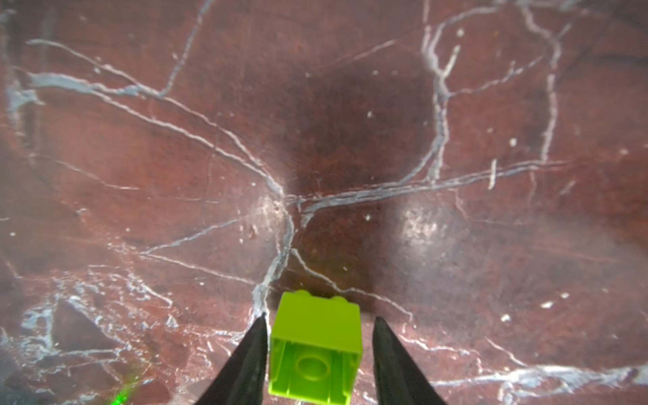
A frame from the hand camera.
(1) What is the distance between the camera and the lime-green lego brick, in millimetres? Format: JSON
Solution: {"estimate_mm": 78}
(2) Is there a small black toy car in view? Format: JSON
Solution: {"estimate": false}
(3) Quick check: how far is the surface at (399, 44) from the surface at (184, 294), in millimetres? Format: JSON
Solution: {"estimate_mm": 128}
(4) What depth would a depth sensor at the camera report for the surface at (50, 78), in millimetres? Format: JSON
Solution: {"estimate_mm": 77}
